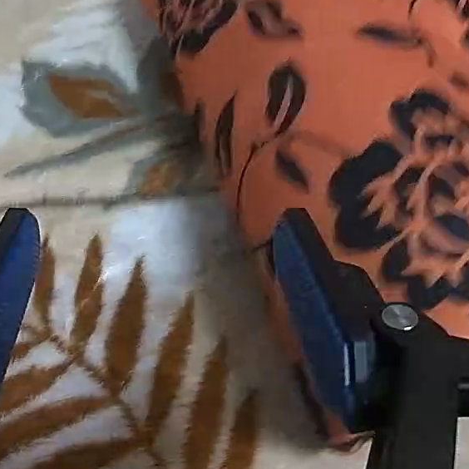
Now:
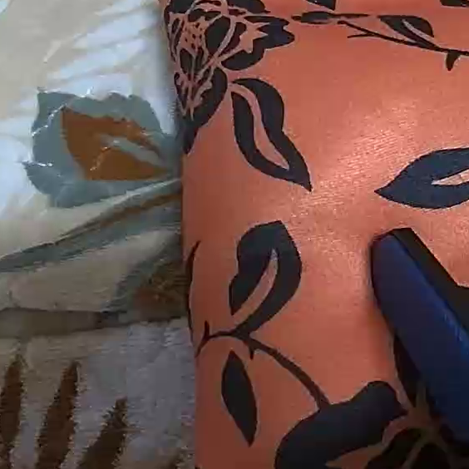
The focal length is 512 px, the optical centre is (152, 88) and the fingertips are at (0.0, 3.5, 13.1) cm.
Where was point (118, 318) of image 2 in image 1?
[123, 202]
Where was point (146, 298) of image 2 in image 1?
[145, 185]
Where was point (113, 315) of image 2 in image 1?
[121, 199]
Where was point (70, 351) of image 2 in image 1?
[89, 228]
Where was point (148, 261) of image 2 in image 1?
[142, 162]
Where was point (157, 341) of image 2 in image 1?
[161, 212]
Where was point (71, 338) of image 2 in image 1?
[89, 218]
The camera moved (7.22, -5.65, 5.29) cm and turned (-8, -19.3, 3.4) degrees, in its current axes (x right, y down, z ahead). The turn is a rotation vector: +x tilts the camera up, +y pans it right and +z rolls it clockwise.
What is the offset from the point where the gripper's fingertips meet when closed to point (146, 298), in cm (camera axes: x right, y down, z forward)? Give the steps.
Match in image 1: (145, 185)
Lens distortion: large, but it mostly cancels out here
With the camera's turn undone = (145, 185) rotated by (8, 19.3, -3.4) degrees = (326, 110)
Disparity in y = 110 - 298 = -188 px
Pixels from centre = 110 - 88 = 22 px
Depth = (focal length * move down - pixels from centre * move ahead) / disparity = (512 * (-5.65) - 22 * 5.29) / (-188) = (-2892.8 - 116.38) / (-188) = -3009.18 / (-188) = 16.0 cm
Right of the camera: about -0.2 cm
Down from the camera: about 7.0 cm
Offset = (right, down, depth) - fingertips = (-0.2, 7.0, 16.0) - (0.0, 3.5, 13.1) = (-0.2, 3.5, 2.9) cm
Between the fingers? no
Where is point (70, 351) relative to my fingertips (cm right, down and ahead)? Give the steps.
Match in image 1: (89, 228)
Lens distortion: large, but it mostly cancels out here
With the camera's turn undone = (89, 228) rotated by (8, 19.3, -3.4) degrees = (269, 153)
Disparity in x = 269 - 70 = 199 px
Pixels from centre = 269 - 152 = 117 px
Depth = (focal length * move right - pixels from centre * move ahead) / disparity = (512 * 7.22 - 117 * 5.29) / 199 = (3696.64 - 618.93) / 199 = 3077.71 / 199 = 15.5 cm
Right of the camera: about -2.8 cm
Down from the camera: about 8.9 cm
Offset = (right, down, depth) - fingertips = (-2.8, 8.9, 15.5) - (0.0, 3.5, 13.1) = (-2.8, 5.4, 2.4) cm
Between the fingers? no
